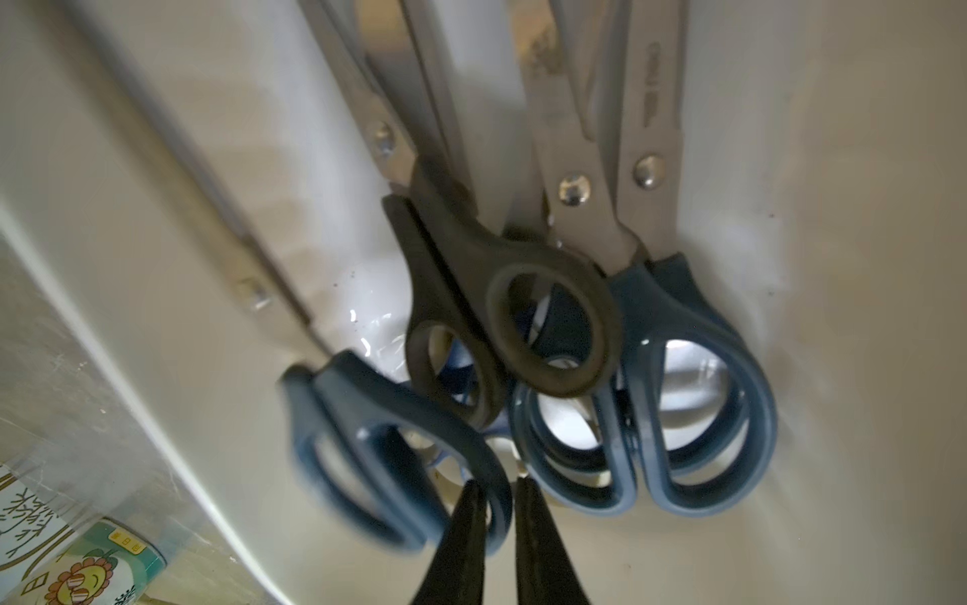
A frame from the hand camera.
Operator: fingers to the slim dark-blue-handled steel scissors at [666, 311] how far
Robot: 0.065 m
